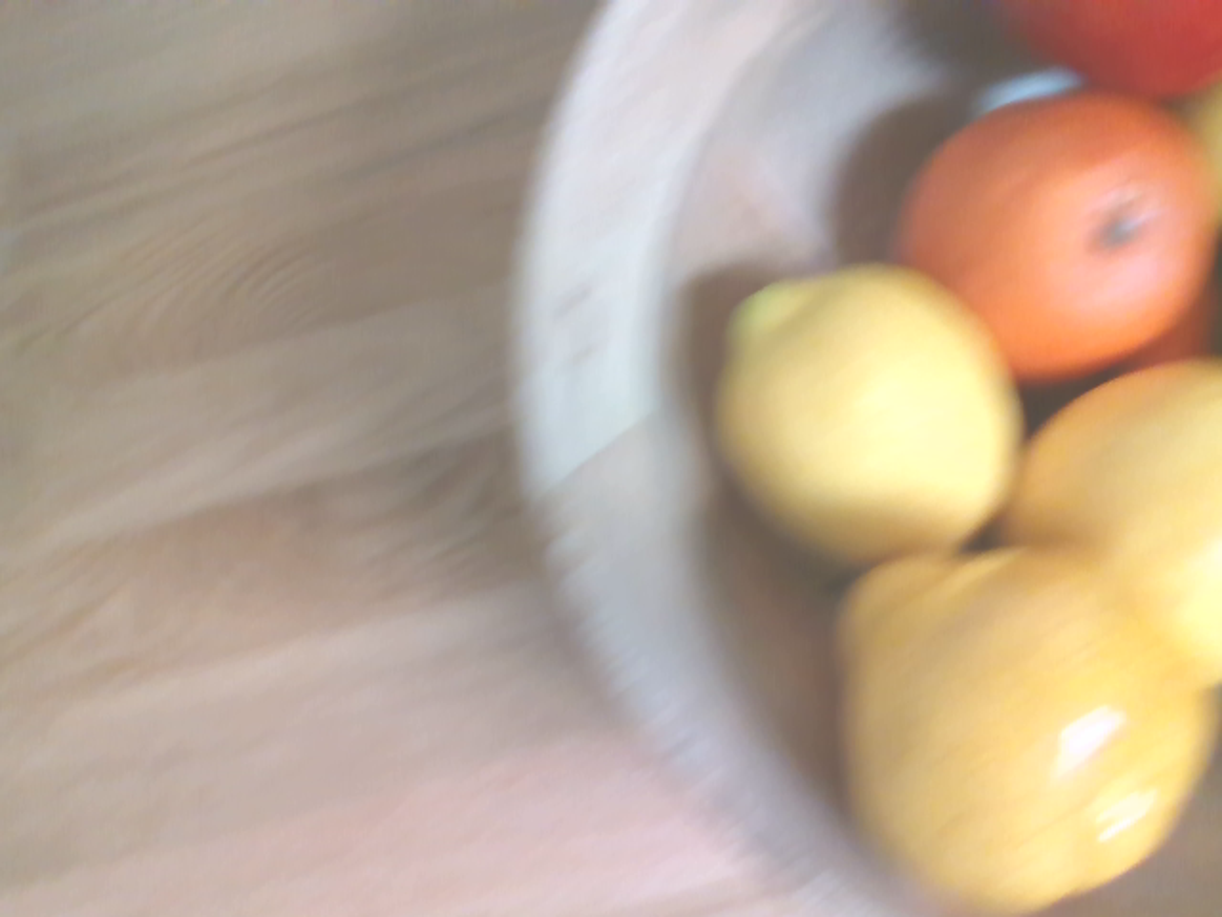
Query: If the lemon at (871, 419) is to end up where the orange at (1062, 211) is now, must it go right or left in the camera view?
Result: Right.
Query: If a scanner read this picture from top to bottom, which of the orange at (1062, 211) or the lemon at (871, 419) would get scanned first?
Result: The orange.
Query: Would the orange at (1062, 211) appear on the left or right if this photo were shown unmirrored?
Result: Right.
